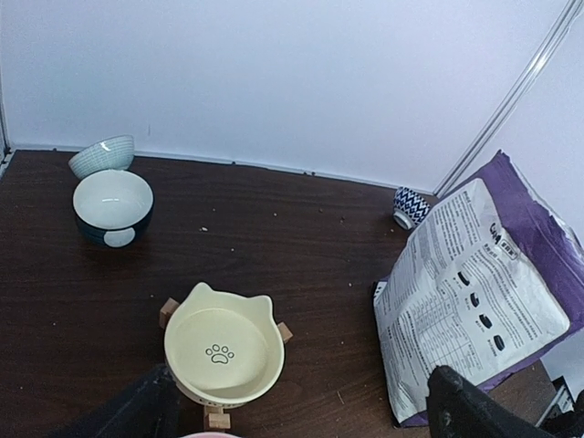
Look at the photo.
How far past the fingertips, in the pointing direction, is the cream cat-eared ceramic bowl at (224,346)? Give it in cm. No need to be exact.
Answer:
17 cm
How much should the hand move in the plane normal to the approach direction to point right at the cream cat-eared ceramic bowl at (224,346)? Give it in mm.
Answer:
87 mm to the left, 164 mm down
